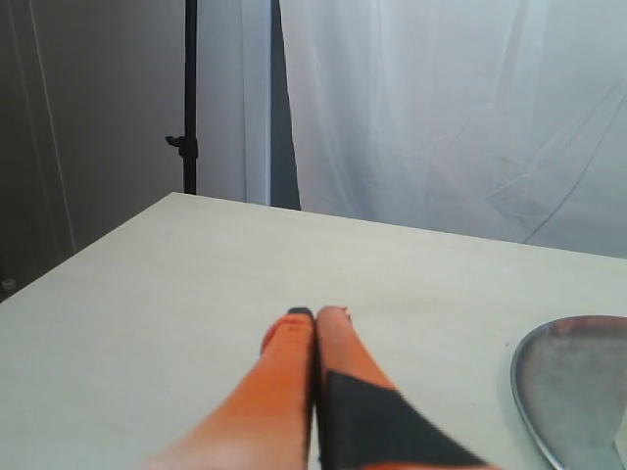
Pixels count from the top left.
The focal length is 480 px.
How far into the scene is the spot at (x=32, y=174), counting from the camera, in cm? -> 124.9 cm.
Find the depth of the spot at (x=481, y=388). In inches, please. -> I'd estimate 16.0 in.
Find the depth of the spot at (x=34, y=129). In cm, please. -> About 121.7 cm.
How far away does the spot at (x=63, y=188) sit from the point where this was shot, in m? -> About 1.268 m from the camera.
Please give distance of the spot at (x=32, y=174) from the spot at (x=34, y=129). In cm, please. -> ~11.7 cm
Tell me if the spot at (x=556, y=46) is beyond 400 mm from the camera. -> Yes.
